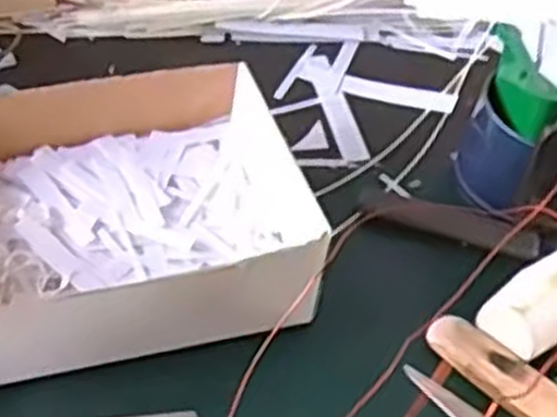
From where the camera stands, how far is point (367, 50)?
77.4 cm

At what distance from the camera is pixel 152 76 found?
0.602 meters

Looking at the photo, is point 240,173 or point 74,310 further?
point 240,173

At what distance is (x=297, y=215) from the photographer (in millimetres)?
579

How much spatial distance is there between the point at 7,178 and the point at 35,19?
0.229m

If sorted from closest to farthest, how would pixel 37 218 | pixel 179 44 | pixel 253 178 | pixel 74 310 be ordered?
pixel 74 310
pixel 37 218
pixel 253 178
pixel 179 44

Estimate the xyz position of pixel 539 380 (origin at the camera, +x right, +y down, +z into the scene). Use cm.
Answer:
(15.0, 10.0, 52.6)

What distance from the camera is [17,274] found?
52.2 cm

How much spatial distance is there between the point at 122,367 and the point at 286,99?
0.281 metres

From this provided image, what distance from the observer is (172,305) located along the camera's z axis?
0.488 m

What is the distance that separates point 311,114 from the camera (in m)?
0.699

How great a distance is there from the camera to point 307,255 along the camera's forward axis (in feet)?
1.642

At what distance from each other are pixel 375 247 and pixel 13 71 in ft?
1.152

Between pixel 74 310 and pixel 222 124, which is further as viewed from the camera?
pixel 222 124

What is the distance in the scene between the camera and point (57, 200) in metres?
0.560

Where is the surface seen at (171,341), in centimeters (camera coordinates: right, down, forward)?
(-6.4, 7.9, 51.4)

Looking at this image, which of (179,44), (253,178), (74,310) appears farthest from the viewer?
(179,44)

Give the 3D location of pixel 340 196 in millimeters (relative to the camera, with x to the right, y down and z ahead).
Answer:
(44, -9, 634)

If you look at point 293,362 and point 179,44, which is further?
point 179,44

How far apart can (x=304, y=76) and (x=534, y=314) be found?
0.992 ft

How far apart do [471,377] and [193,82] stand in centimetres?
27.1

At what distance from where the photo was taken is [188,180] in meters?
0.590

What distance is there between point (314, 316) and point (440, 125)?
224 millimetres
